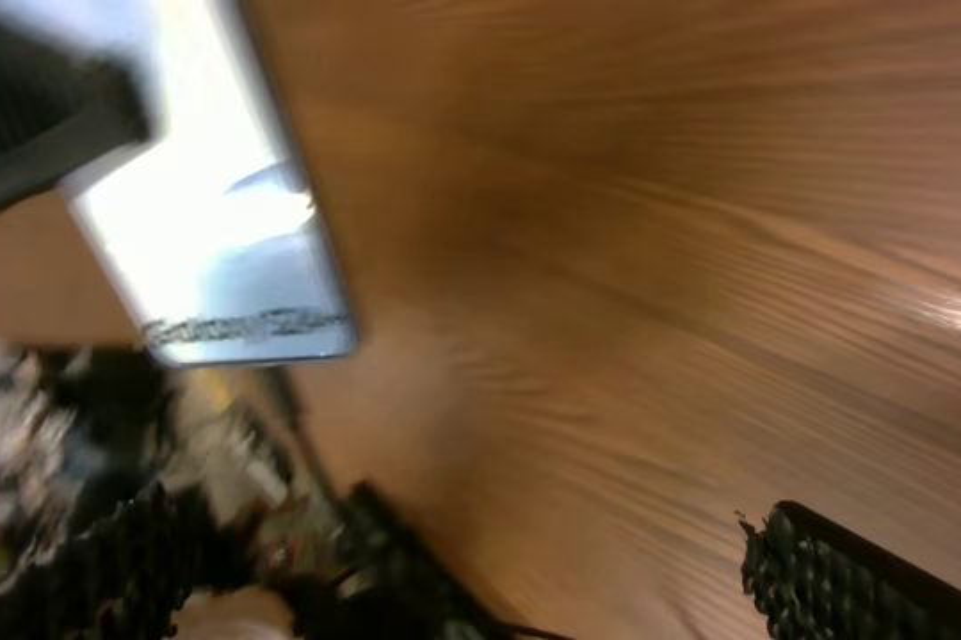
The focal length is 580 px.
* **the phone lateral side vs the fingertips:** Left.
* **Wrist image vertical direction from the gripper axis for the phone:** Up.
